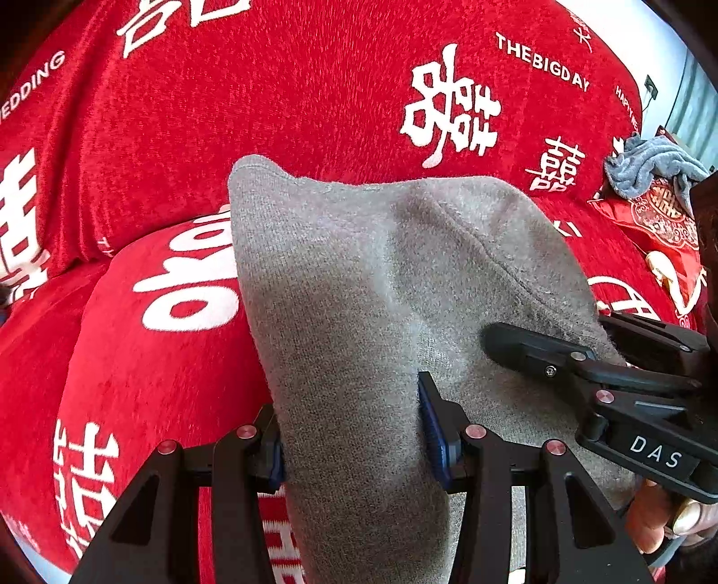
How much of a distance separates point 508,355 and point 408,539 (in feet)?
0.291

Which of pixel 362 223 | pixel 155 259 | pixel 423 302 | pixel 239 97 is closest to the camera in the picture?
pixel 423 302

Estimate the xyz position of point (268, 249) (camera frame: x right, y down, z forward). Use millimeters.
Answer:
(-45, -27, 125)

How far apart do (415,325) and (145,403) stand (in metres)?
0.239

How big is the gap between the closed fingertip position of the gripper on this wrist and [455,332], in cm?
5.2

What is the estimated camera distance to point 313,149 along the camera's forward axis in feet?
1.052

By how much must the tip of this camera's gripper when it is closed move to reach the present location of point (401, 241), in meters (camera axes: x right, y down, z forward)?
(0.024, -0.074, 0.033)

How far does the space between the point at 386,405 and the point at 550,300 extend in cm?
9.0

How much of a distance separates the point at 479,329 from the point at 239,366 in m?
0.187

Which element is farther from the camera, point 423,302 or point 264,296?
point 423,302

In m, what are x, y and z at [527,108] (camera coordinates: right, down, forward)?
(0.314, -0.377, 0.354)

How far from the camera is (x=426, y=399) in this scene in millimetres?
97

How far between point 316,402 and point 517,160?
1.876 ft

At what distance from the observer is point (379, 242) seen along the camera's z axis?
15.9cm

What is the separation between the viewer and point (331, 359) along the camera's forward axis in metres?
0.101

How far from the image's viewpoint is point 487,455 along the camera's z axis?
6.4cm

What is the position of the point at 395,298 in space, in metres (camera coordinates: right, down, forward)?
(0.017, -0.004, 0.137)

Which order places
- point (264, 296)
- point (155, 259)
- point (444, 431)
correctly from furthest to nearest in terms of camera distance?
point (155, 259) → point (264, 296) → point (444, 431)

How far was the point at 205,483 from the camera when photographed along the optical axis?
0.201 ft

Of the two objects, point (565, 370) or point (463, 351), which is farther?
point (463, 351)

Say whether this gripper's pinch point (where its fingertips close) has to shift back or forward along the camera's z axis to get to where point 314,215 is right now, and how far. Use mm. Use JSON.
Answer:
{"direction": "forward", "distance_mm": 26}

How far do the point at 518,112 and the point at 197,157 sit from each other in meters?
0.538

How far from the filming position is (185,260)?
0.983 feet

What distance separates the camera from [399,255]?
0.514 feet

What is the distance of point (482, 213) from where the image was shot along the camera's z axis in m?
0.152

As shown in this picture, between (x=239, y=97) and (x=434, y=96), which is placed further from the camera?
(x=434, y=96)

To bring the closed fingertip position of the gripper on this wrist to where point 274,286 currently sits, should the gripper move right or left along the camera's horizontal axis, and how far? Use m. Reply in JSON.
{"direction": "left", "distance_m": 0.037}
